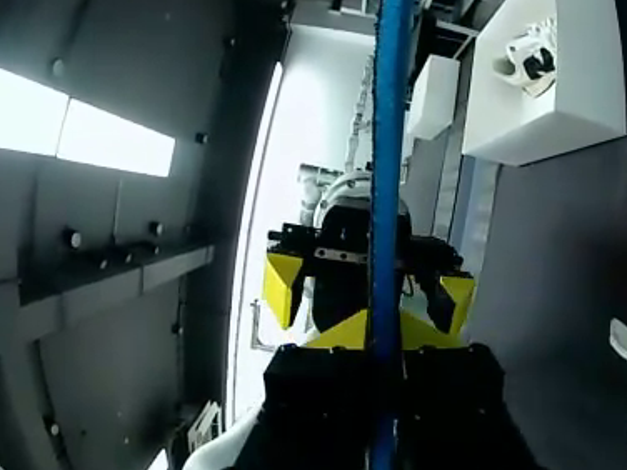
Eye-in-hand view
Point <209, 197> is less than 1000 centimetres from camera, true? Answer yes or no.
yes
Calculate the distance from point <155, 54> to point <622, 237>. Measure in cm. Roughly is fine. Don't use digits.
three hundred ninety-one centimetres
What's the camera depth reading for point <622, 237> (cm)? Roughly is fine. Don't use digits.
thirty-three centimetres
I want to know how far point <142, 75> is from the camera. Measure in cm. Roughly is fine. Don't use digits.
two hundred ninety-nine centimetres
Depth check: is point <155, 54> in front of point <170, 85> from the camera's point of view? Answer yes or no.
yes
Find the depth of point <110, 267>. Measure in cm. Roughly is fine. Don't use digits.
two hundred eighty centimetres
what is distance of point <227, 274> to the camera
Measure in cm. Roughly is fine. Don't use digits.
five hundred five centimetres
